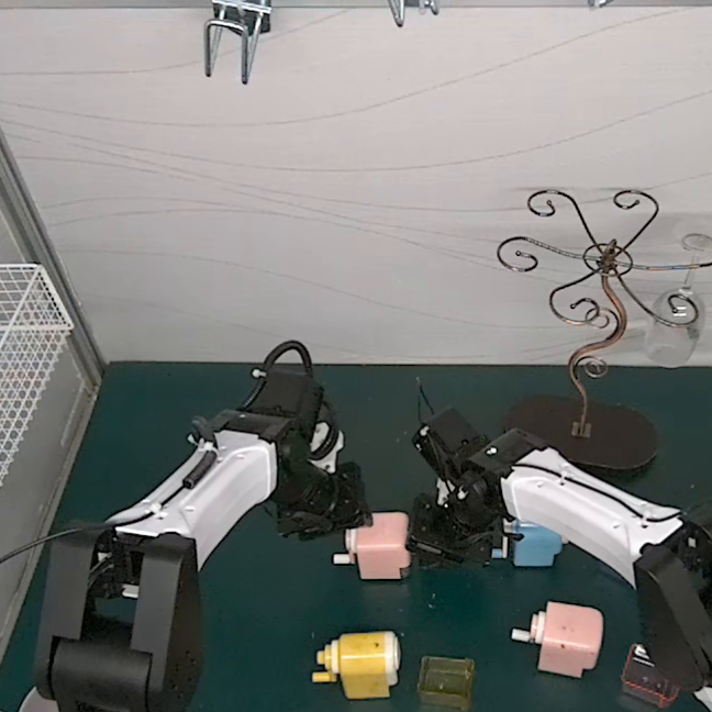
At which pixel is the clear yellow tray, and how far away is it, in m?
(447, 685), 0.916 m
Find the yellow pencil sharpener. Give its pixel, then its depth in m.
(366, 665), 0.856 m
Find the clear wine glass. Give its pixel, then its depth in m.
(669, 340), 1.028 m
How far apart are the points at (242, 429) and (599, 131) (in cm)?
57.5
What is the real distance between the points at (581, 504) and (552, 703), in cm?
30.9
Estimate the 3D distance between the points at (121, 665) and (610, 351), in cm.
68.2
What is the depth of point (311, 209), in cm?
106.8
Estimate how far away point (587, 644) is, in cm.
87.4
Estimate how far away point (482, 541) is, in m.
0.951
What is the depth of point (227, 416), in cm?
73.9
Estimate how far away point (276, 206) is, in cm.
105.6
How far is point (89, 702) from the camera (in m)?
0.531
